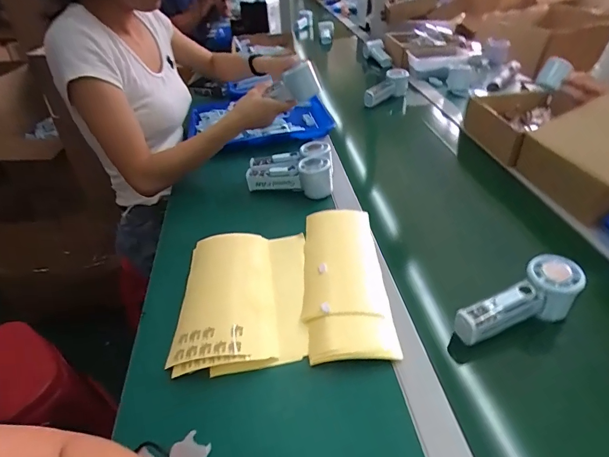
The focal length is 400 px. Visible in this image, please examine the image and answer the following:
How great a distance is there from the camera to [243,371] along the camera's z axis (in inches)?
17.67

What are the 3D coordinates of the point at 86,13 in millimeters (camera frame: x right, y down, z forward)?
(-374, -368, 680)

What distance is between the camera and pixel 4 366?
79.7cm

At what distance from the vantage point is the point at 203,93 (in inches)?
45.73

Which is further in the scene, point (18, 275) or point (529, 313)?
point (18, 275)

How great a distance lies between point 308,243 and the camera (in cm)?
60.7

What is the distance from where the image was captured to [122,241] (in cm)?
90.3

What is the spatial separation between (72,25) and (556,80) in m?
0.959

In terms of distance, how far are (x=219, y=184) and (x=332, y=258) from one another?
0.317 m

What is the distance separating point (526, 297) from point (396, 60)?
120.0 centimetres

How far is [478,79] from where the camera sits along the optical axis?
3.678ft

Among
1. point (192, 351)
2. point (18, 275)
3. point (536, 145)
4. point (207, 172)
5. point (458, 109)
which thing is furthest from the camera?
point (18, 275)

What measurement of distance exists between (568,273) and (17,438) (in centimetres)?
55.7

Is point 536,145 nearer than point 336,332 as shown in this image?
No

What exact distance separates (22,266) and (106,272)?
266 millimetres

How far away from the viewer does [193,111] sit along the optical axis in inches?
40.26

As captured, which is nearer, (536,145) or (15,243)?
(536,145)

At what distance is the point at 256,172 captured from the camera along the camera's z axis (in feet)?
2.358

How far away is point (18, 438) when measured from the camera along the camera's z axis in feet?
0.967

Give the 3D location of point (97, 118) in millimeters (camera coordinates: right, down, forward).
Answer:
(-383, -203, 734)

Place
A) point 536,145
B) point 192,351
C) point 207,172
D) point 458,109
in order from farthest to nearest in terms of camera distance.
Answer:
point 458,109 → point 207,172 → point 536,145 → point 192,351

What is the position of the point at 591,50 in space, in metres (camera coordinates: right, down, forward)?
(1.106, -0.685, 1.528)

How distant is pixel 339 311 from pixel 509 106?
26.30 inches
